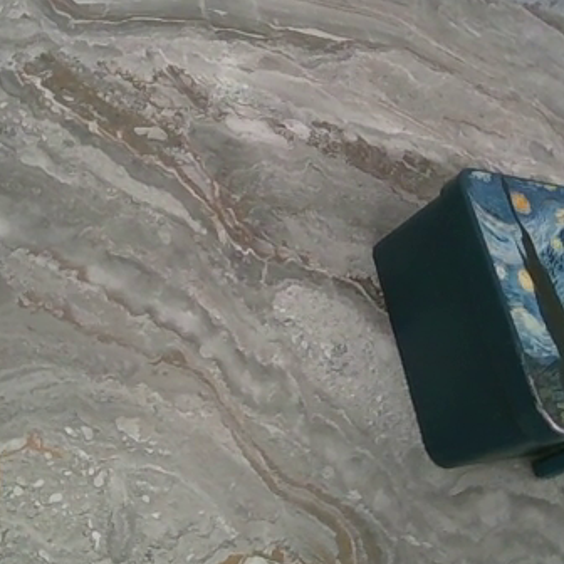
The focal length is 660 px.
range to the box at x=554, y=309 from gripper tips ... 23.6 cm.
